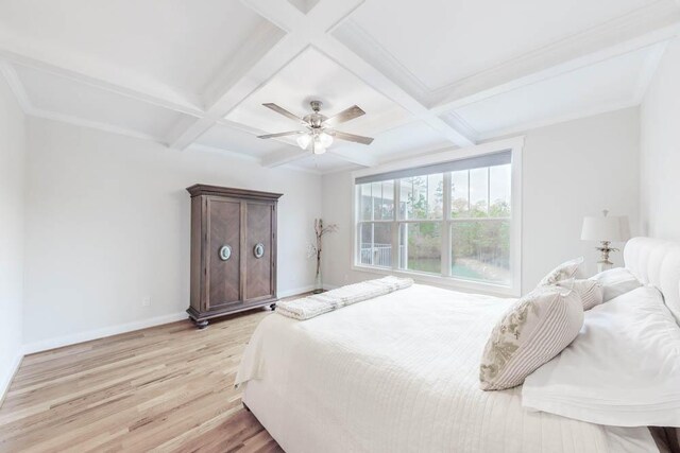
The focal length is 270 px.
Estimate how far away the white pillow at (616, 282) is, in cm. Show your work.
Endpoints: (602, 301), (641, 283)
True size ≈ 24.8 cm
Size in pixels = √((641 − 602)² + (301 − 283)²) = 43 px
Distance from the camera = focal length × true size / size in pixels = 270 × 24.8 / 43 = 155.7 cm
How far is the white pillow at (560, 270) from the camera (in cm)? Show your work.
Endpoints: (537, 284), (583, 273)
True size ≈ 29.5 cm
Size in pixels = √((583 − 537)² + (284 − 273)²) = 47 px
Distance from the camera = focal length × true size / size in pixels = 270 × 29.5 / 47 = 169.5 cm
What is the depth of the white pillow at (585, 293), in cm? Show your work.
Endpoints: (565, 280), (593, 307)
True size ≈ 20.6 cm
Size in pixels = √((593 − 565)² + (307 − 280)²) = 39 px
Distance from the camera = focal length × true size / size in pixels = 270 × 20.6 / 39 = 142.6 cm
